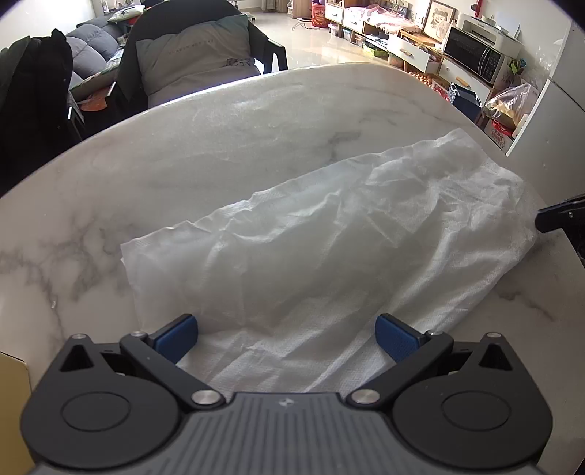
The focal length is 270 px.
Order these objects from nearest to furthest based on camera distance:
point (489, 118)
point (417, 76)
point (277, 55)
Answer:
point (277, 55)
point (489, 118)
point (417, 76)

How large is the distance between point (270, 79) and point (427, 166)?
0.23 metres

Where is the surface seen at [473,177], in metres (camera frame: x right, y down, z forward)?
(0.177, -0.072, 0.205)

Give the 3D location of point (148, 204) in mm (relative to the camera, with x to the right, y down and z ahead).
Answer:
(-112, -40, 200)

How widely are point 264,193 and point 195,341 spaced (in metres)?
0.10

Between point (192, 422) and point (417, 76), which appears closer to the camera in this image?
point (192, 422)

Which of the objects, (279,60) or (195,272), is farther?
(279,60)

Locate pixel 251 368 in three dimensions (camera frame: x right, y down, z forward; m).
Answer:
(-0.019, 0.063, 0.139)

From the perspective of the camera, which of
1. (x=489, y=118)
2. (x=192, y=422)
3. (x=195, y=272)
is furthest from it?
(x=489, y=118)

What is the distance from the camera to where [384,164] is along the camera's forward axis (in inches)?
7.71

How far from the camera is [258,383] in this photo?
0.442 feet

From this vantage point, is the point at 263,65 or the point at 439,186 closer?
the point at 439,186

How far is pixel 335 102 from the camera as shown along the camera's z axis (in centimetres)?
26.9

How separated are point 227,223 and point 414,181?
0.15m

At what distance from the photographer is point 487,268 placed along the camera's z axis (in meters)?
0.17

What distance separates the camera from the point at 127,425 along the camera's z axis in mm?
41

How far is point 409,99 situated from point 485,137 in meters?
0.11

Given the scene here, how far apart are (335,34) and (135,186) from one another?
3.45 metres

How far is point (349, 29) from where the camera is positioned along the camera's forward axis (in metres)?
2.20

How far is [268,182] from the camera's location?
209mm

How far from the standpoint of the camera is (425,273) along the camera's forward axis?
0.556 ft

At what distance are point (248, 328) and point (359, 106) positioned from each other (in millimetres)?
260

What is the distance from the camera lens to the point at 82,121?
1.964 feet
